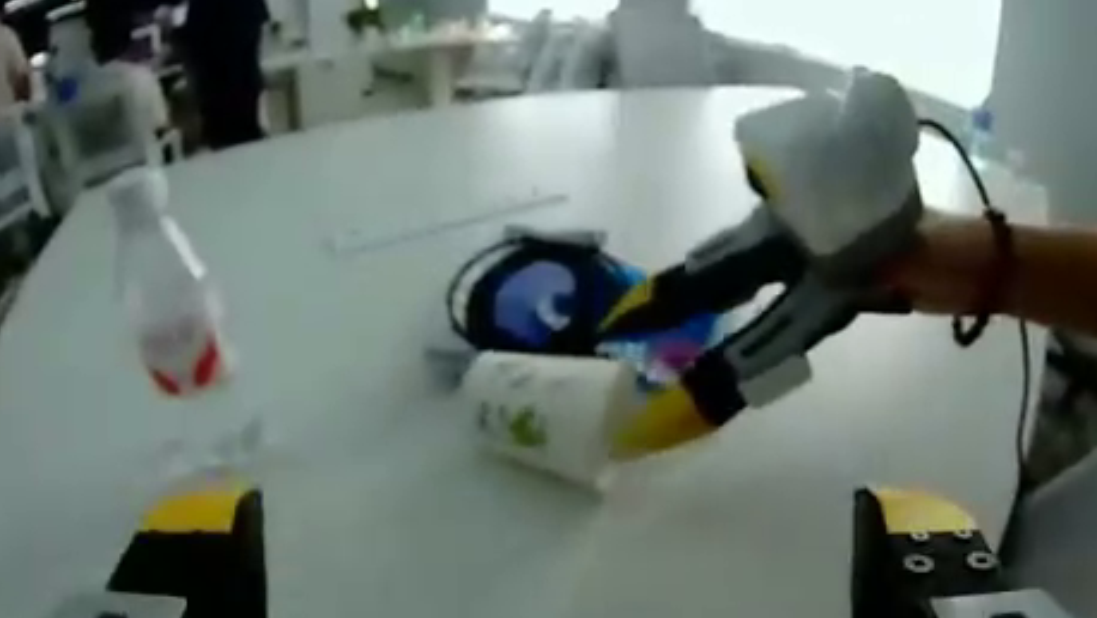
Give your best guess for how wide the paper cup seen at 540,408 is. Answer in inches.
2.2 inches.
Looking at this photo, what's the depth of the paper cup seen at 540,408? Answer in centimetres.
24.3 centimetres.
